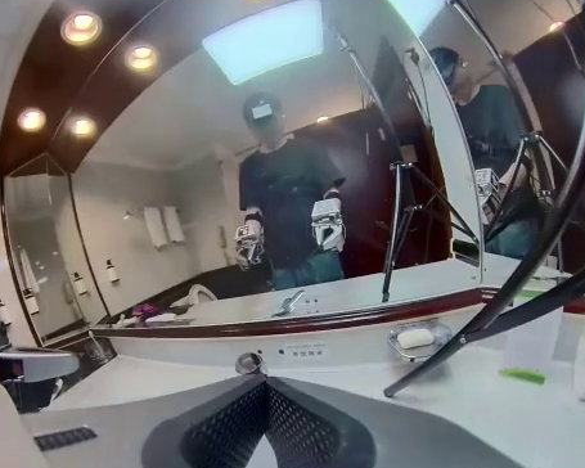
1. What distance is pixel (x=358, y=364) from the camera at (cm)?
33.2 cm
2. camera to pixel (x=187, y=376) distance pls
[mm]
387 mm
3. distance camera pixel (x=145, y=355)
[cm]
47.9 cm
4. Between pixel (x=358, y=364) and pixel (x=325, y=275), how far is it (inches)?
23.4 in
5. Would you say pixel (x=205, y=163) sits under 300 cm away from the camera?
yes
